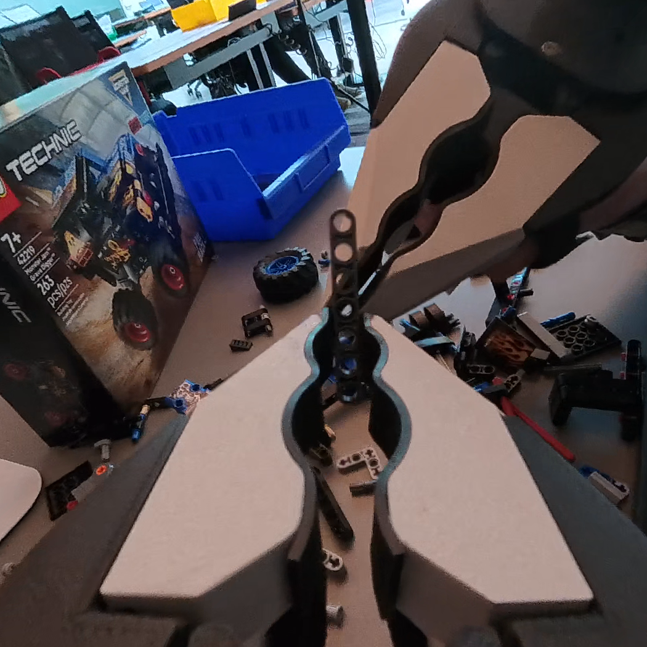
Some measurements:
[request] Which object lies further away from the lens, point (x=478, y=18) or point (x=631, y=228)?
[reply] point (x=631, y=228)
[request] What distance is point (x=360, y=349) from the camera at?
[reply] ~130 mm
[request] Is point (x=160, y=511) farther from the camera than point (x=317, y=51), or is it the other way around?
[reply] point (x=317, y=51)
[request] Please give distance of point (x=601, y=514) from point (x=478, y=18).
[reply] ~170 mm
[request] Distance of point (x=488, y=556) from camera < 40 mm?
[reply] no
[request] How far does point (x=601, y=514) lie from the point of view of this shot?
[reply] ~70 mm
